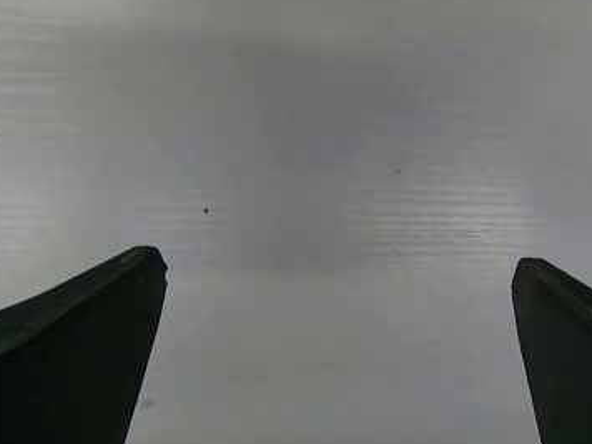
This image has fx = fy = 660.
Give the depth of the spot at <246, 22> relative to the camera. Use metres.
around 0.23 m

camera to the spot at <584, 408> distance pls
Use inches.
around 4 in

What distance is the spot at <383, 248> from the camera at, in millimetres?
around 271 mm

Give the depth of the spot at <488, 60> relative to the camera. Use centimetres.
around 25 cm

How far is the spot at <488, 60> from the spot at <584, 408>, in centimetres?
around 18 cm

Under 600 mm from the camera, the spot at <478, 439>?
yes

